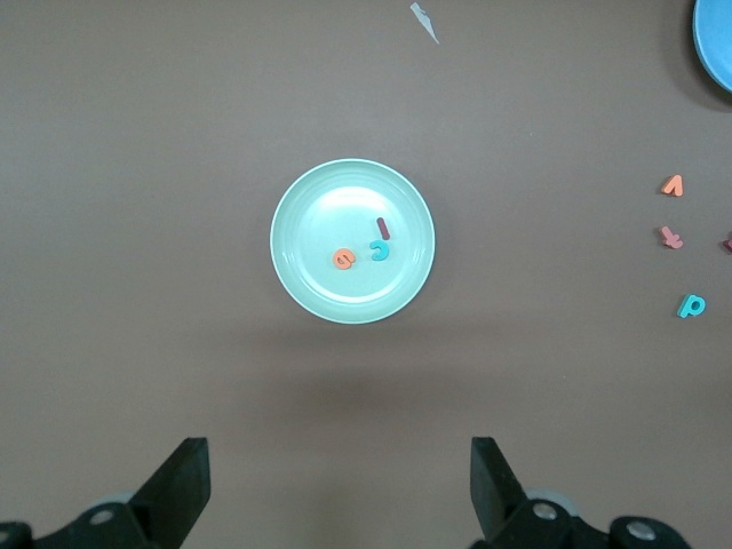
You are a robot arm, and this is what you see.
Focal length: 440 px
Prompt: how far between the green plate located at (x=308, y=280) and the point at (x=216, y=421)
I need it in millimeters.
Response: 227 mm

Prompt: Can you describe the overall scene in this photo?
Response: A camera looks down on a plain grey-brown surface with a round, pale turquoise dish near the middle holding a few small coloured pieces shaped like characters. More small pieces lie loose on the right, and part of a blue round item shows in the top right corner. Two dark gripper fingers reach in from the bottom edge.

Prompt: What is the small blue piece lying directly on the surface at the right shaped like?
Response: A letter P

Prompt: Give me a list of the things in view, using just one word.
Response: Letters

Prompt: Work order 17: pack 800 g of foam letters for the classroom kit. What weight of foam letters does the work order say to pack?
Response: 800 g

